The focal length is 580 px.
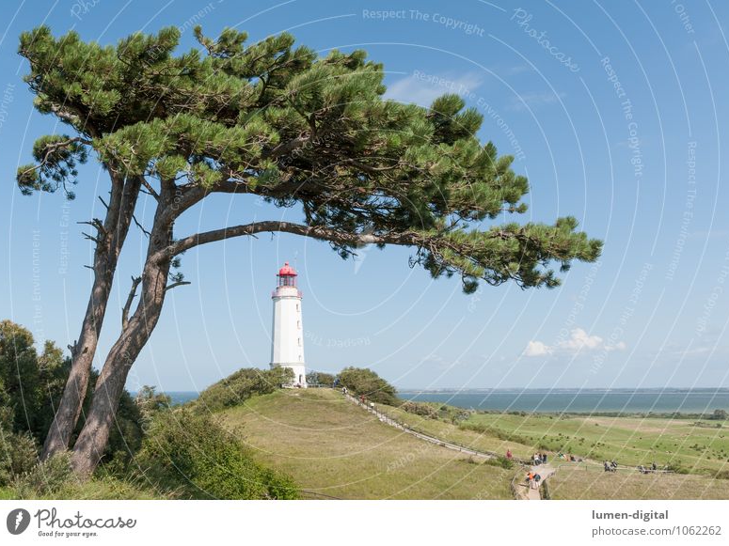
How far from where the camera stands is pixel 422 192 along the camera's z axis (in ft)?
34.9

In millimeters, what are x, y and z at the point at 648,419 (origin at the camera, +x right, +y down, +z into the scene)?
(21151, 10923, 42828)

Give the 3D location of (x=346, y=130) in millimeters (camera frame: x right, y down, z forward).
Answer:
(-275, -2203, 8859)

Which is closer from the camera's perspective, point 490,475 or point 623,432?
point 490,475

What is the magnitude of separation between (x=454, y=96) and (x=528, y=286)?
13.1 ft

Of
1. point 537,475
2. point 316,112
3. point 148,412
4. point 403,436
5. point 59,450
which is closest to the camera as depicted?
point 316,112

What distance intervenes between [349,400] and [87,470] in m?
25.9

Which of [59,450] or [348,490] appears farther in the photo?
[348,490]

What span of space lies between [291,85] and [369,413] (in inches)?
1046

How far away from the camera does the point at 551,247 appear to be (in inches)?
417

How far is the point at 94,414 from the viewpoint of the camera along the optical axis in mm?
10598

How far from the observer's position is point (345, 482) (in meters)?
20.3

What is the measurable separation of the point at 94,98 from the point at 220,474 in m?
10.2

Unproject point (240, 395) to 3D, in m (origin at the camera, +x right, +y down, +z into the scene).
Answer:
(-7.43, 7.32, 34.40)

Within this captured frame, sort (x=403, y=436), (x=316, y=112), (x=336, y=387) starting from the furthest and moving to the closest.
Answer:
1. (x=336, y=387)
2. (x=403, y=436)
3. (x=316, y=112)

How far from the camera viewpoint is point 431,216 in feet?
36.8

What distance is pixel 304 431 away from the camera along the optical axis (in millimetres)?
28670

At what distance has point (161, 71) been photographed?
1051 centimetres

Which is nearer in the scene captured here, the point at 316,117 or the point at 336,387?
the point at 316,117

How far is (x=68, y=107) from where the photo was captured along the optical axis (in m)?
10.7

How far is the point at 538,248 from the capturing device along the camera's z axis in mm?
10854

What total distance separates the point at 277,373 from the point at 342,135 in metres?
30.3

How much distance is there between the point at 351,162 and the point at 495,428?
96.9 feet
